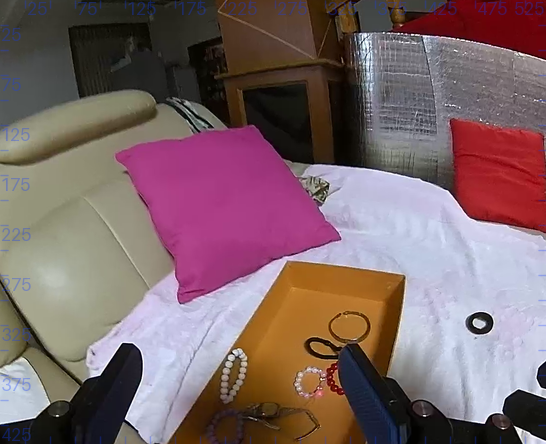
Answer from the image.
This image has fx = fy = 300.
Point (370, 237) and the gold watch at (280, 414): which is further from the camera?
point (370, 237)
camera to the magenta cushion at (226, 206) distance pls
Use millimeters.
600 millimeters
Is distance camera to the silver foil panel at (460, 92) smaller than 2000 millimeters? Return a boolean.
true
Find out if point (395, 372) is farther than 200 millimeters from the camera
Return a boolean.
true
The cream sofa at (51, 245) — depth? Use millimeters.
472 millimeters
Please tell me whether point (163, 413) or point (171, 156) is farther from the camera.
point (171, 156)
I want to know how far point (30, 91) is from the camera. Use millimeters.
2781 millimeters
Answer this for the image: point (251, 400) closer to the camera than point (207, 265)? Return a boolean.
true
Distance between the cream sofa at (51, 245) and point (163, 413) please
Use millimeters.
385 millimeters
